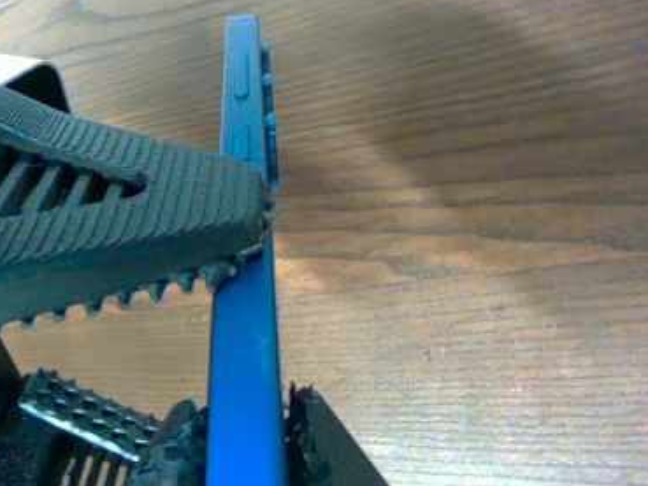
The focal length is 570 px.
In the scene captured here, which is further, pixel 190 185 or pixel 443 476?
pixel 443 476

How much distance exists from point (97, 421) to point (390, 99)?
0.774 feet

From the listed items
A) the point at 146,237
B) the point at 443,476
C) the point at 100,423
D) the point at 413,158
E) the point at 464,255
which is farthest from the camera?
the point at 413,158

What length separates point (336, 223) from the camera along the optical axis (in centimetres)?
31.2

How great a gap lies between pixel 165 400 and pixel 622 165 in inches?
10.17

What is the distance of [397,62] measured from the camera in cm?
32.1

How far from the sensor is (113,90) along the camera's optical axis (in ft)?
1.311

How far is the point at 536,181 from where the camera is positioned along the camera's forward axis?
11.08 inches

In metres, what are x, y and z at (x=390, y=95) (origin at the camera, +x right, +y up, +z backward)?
(0.035, 0.080, -0.318)

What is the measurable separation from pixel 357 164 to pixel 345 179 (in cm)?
1.1

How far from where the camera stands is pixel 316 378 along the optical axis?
295 mm

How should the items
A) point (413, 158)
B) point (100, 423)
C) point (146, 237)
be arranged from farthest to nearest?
point (413, 158) → point (100, 423) → point (146, 237)

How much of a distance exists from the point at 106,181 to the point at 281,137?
10.58 inches

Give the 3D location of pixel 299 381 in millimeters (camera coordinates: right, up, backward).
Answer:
(-14, -72, -298)

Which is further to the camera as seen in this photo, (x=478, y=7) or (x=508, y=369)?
(x=478, y=7)

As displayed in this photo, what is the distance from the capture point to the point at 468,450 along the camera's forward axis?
0.865 feet

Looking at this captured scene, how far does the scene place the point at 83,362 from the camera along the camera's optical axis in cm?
35.1

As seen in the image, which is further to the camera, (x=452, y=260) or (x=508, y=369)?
(x=452, y=260)

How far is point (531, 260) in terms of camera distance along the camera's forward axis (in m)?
0.274

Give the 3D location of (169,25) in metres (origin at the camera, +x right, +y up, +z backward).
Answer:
(-0.110, 0.155, -0.393)

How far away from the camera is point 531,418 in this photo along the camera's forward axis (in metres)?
0.259

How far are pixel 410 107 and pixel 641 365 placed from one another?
0.158 metres

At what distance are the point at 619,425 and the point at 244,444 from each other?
0.739 feet
